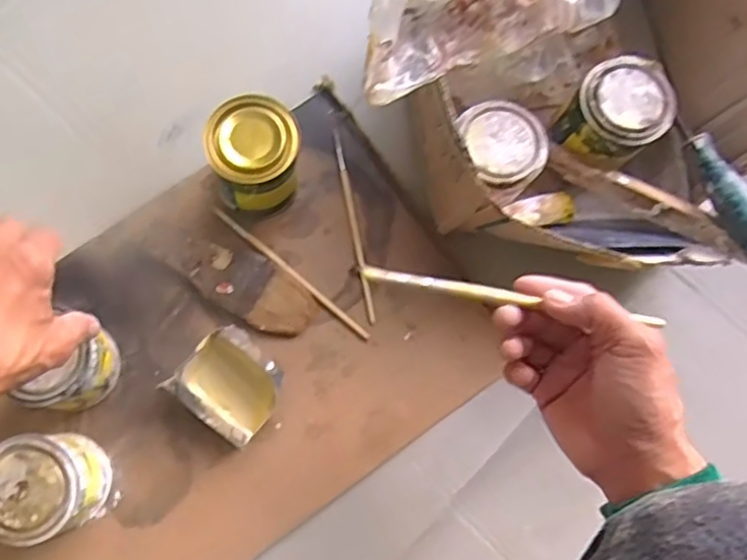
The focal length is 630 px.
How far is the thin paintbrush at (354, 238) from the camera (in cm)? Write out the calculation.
Opposite edges: (334, 128), (372, 324)
Actual size across the view ≈ 17.3 cm
Size in the image = √((372 − 334)² + (324 − 128)²) = 200 px
Distance = focal length × actual size / size in the image = 630 × 17.3 / 200 = 54.5 cm
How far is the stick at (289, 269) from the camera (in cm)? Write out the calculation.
Opposite edges: (214, 207), (369, 340)
Actual size across the view ≈ 17.5 cm
Size in the image = √((369 − 214)² + (340 − 207)²) = 204 px
Distance = focal length × actual size / size in the image = 630 × 17.5 / 204 = 54.0 cm
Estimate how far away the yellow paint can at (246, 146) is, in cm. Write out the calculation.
Opposite edges: (251, 94), (251, 213)
Actual size across the view ≈ 9.8 cm
Size in the image = 213 − 94 = 119 px
Distance = focal length × actual size / size in the image = 630 × 9.8 / 119 = 51.9 cm
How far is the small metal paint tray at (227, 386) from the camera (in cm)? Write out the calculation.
Opposite edges: (192, 352), (268, 421)
Actual size across the view ≈ 8.2 cm
Size in the image = √((268 − 192)² + (421 − 352)²) = 103 px
Distance = focal length × actual size / size in the image = 630 × 8.2 / 103 = 50.2 cm
